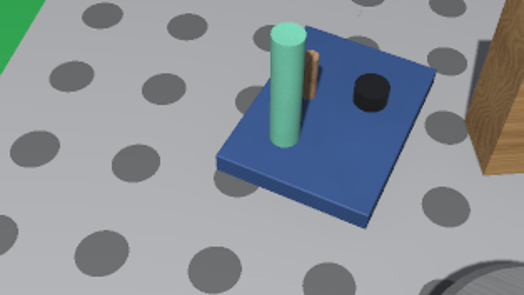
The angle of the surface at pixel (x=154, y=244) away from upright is 90°.
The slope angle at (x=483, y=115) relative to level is 90°.
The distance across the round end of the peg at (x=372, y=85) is 17 millimetres.
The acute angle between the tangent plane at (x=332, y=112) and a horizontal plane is 0°.
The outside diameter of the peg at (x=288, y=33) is 13 millimetres.
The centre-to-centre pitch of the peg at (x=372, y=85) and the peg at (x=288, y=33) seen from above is 46 millimetres.
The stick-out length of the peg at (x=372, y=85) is 9 millimetres.
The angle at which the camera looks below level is 52°.
